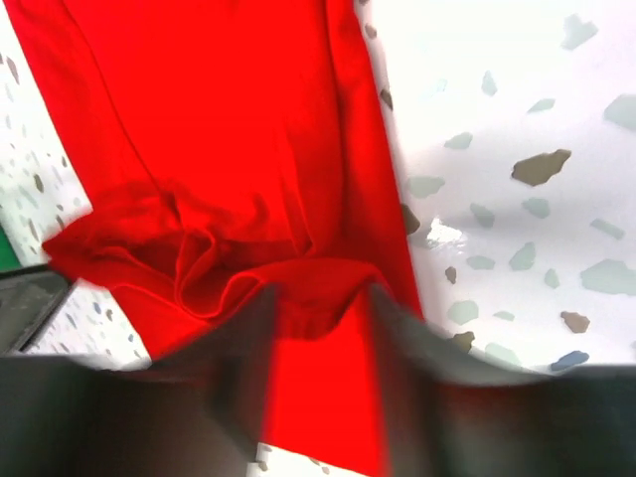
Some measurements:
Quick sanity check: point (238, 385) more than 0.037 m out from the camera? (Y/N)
Y.
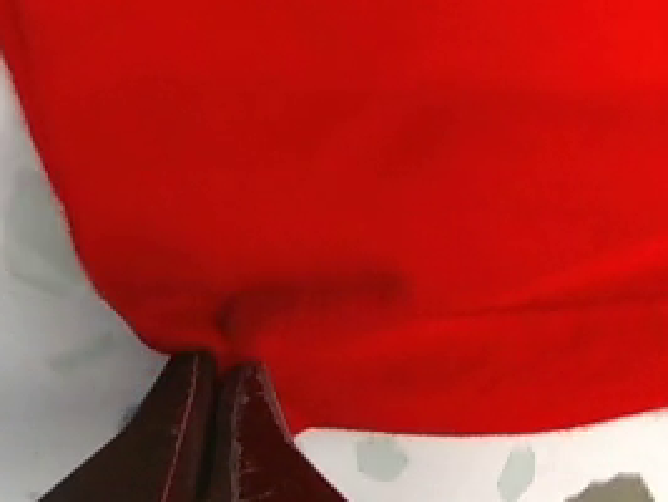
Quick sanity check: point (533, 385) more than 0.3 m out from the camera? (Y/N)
N.
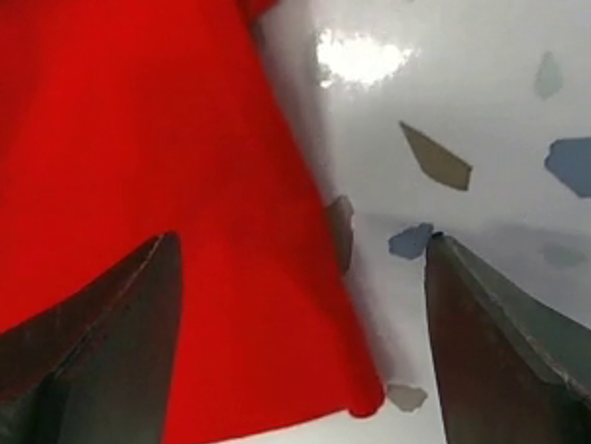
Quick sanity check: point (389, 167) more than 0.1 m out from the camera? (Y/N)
Y.
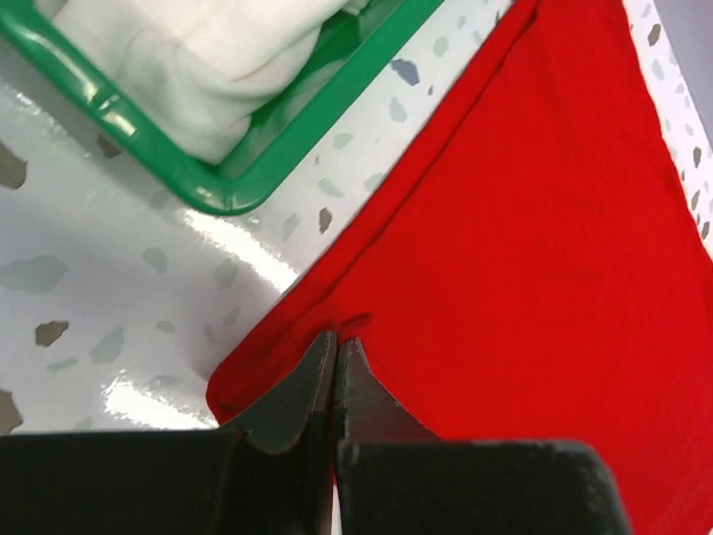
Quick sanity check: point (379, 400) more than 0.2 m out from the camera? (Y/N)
N.
